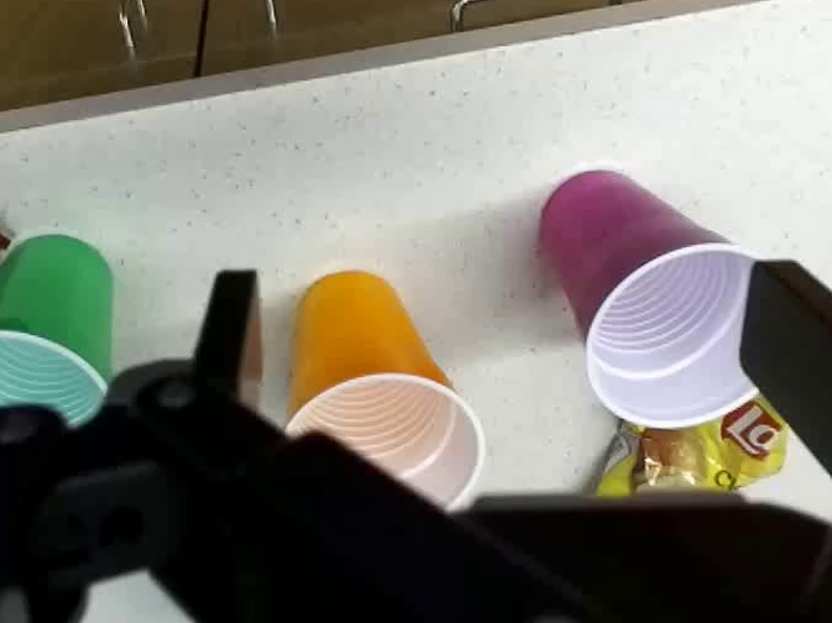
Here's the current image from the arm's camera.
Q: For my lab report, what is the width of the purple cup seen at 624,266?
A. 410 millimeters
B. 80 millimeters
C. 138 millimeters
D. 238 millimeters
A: B.
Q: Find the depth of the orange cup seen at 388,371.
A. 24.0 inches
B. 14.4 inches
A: B.
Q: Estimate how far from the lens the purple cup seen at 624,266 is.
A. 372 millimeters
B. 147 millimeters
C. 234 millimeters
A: A.
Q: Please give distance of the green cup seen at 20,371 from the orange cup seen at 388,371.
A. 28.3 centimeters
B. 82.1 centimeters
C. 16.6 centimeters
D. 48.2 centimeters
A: C.
